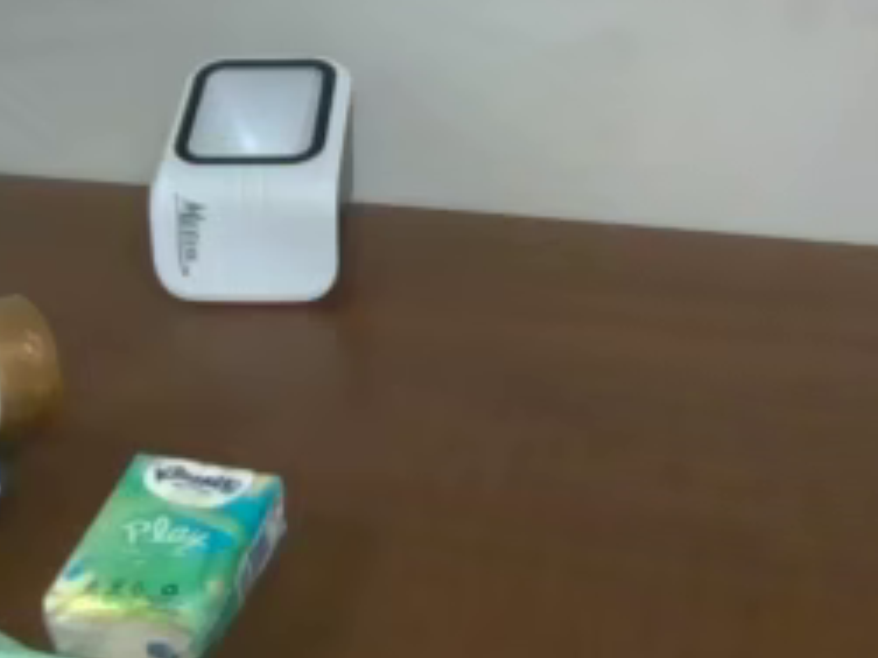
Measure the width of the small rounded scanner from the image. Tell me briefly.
Around 92 millimetres, I'd say.
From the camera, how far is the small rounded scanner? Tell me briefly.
It's roughly 535 millimetres from the lens.
